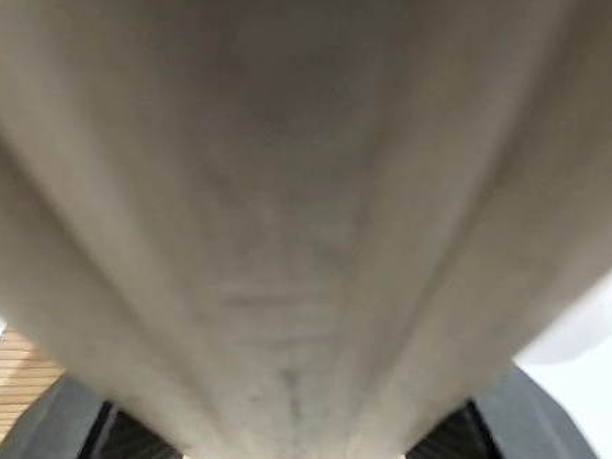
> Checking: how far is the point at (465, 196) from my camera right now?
That's 4.1 centimetres.
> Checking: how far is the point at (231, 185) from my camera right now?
About 3.8 centimetres from the camera.
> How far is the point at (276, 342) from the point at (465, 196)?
Approximately 2.7 centimetres.
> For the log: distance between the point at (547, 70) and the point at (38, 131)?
4.2 centimetres or so.
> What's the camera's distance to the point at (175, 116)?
Roughly 3.5 centimetres.
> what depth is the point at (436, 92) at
About 3.6 centimetres.
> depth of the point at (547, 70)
Looks like 3.6 centimetres.
